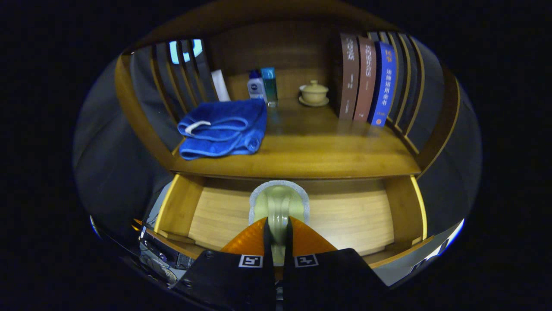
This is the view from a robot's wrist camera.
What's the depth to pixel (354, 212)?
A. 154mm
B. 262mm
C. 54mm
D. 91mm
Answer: B
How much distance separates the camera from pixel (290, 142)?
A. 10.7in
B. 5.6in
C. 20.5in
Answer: A
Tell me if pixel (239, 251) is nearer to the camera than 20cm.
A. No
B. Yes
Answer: B
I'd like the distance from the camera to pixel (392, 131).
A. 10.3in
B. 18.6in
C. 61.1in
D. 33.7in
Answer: A
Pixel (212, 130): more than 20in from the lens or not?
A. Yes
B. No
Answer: B
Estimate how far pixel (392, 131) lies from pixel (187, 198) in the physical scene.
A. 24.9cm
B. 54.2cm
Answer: B
